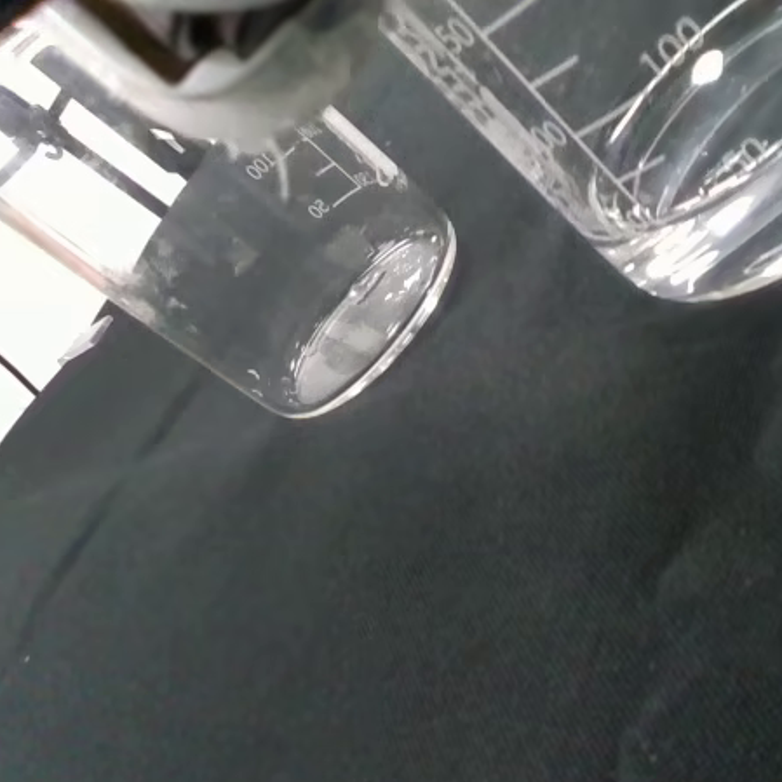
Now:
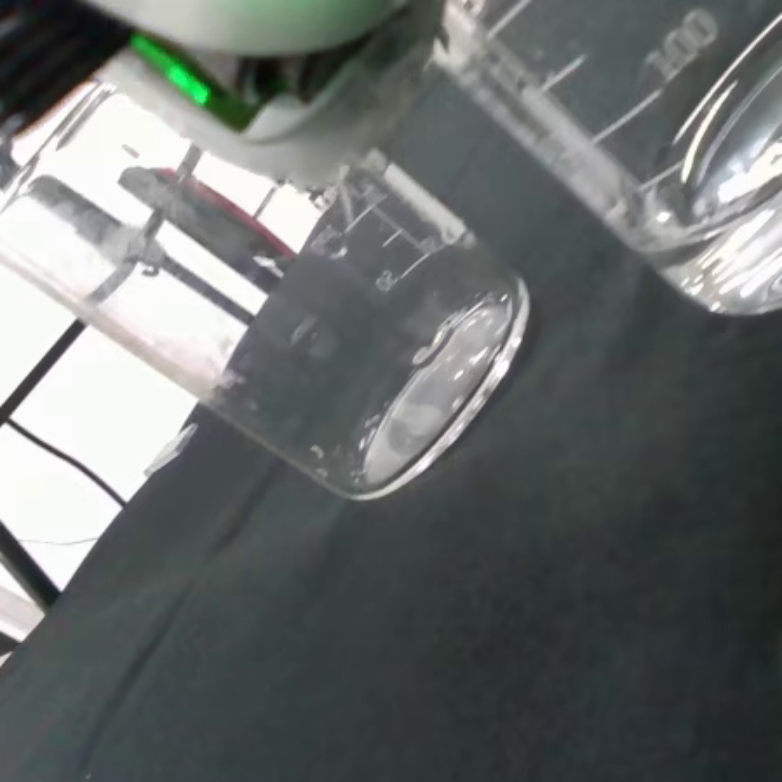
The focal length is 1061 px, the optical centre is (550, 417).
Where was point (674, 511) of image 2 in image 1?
[583, 461]
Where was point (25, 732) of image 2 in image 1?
out of view
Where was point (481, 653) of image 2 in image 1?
[412, 571]
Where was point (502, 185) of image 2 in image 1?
[429, 109]
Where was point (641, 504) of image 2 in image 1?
[555, 452]
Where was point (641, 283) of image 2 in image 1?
[564, 241]
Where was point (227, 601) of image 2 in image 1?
[160, 502]
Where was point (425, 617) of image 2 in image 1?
[360, 534]
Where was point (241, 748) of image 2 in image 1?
[185, 640]
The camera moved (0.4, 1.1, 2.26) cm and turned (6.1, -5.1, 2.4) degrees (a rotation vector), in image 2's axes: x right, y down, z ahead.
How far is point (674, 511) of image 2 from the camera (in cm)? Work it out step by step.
Match in image 1: (583, 461)
Lens distortion: small
With the camera's turn undone = (583, 461) rotated by (-6.1, 5.1, -2.4) degrees = (683, 572)
Shift in y = 572 - 511 = 61 px
Pixels from centre = 572 - 417 = 155 px
Depth = (focal length × move down - pixels from centre × move ahead) / shift = (1061 × 1.1 - 155 × 2.26) / 61 = (1167.1 - 350.3) / 61 = 816.8 / 61 = 13.4 cm
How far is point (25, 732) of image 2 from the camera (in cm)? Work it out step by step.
Match in image 1: out of view, so can't triangulate
Estimated depth ≈ 35.6 cm
